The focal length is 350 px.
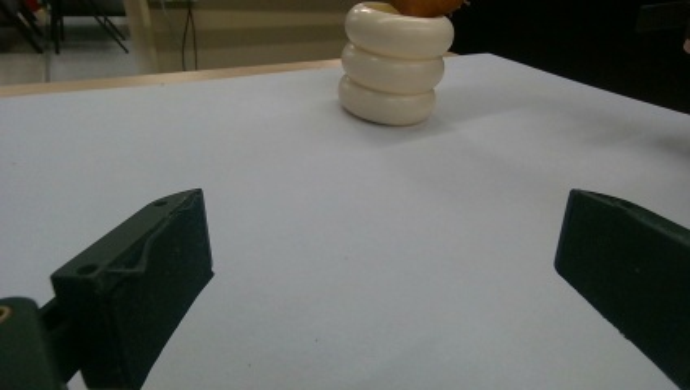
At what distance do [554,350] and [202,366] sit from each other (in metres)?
0.16

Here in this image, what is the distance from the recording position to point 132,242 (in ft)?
0.21

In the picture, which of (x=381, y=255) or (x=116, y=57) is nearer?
(x=381, y=255)

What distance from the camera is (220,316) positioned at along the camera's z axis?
160 mm

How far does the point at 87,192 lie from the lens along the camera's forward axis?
0.22 m

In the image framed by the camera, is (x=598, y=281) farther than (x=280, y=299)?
No

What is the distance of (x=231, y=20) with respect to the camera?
1.44 meters

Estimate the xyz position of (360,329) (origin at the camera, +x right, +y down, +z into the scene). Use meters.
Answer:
(0.007, 0.062, 0.163)

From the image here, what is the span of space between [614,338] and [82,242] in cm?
27.8

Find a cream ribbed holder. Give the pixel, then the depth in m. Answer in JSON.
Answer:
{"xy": [394, 62], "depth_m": 0.315}

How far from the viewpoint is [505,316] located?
0.584 feet

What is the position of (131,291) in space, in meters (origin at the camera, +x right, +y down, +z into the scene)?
(-0.037, 0.017, 0.061)

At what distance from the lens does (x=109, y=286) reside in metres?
0.06

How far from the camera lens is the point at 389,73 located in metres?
0.32

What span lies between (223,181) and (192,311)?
0.356 ft

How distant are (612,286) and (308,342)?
116 mm

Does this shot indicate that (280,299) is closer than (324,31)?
Yes

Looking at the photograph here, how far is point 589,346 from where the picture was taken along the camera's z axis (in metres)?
0.17
